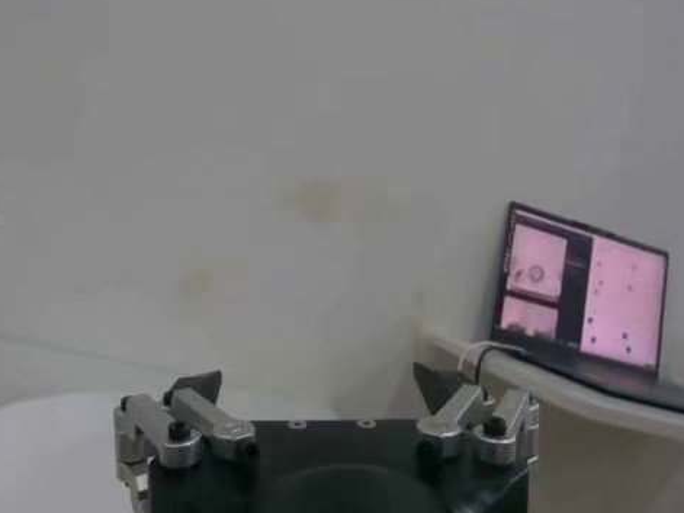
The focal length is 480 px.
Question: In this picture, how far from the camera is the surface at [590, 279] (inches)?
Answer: About 35.4 in

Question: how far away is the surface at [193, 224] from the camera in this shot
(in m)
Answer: About 0.722 m

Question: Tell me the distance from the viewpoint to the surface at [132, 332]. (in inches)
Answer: About 27.6 in

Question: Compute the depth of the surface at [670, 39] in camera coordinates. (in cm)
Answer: About 96.0 cm

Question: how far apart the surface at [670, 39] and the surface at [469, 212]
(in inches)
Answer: About 20.7 in

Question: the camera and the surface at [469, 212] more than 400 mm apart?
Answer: Yes

